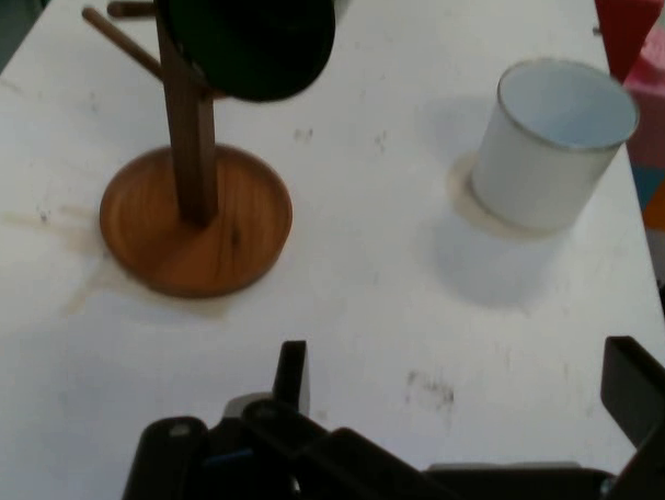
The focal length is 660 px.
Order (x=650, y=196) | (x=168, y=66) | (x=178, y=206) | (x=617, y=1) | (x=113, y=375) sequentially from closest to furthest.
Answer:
1. (x=168, y=66)
2. (x=113, y=375)
3. (x=178, y=206)
4. (x=617, y=1)
5. (x=650, y=196)

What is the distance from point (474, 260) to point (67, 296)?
315mm

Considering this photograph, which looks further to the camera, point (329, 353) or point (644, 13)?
point (644, 13)

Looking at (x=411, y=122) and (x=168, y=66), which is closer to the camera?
(x=168, y=66)

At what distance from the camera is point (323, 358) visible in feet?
1.556

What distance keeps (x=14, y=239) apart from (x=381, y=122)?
0.336m

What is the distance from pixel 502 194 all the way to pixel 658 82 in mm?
724

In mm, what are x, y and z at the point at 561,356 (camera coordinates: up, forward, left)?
(-79, 491, -168)

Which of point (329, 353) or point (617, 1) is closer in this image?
point (329, 353)

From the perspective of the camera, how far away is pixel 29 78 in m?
0.634

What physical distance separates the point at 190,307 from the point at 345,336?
0.383ft

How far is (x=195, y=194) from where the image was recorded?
0.496 m

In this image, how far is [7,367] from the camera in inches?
17.71

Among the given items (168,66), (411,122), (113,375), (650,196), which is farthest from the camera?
(650,196)

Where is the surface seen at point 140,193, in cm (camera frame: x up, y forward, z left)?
(4.5, 53.4, 15.4)

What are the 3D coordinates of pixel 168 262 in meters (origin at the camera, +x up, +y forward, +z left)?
(-0.010, 0.500, 0.124)

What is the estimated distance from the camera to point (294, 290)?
0.508m

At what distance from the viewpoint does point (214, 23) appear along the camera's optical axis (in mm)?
374

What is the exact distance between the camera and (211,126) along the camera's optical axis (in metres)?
0.455

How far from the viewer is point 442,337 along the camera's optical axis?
19.41 inches

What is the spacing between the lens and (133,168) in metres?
0.542

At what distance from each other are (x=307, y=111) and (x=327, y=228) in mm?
147

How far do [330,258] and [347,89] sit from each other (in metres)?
0.213
